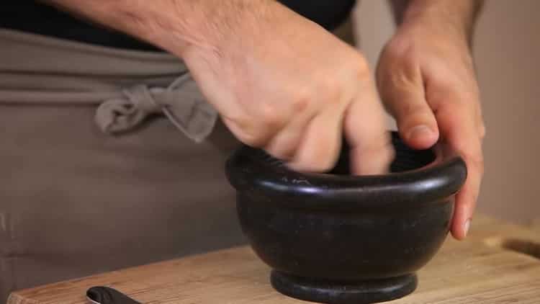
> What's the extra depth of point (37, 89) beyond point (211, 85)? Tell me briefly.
Depth-wise, point (37, 89) exceeds point (211, 85) by 5.8 inches.
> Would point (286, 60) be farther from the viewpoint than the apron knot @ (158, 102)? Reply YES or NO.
NO.
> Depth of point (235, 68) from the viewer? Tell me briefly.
The camera's distance to point (235, 68) comes out to 29.9 inches.
